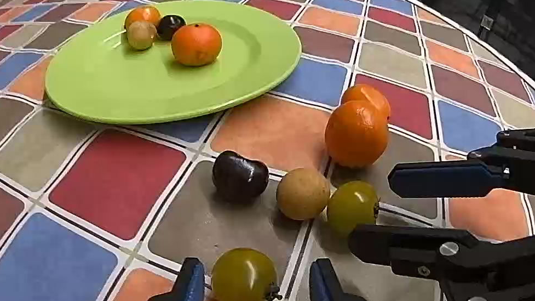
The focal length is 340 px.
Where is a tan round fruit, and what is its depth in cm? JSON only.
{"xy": [304, 191], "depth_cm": 15.7}
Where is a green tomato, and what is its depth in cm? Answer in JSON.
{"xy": [243, 273], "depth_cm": 12.8}
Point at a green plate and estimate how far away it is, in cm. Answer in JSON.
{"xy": [97, 80], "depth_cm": 24.1}
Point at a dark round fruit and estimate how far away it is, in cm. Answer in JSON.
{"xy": [170, 23], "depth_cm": 28.0}
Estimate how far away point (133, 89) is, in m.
0.237
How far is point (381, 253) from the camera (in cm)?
13.0
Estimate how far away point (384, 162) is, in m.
0.203
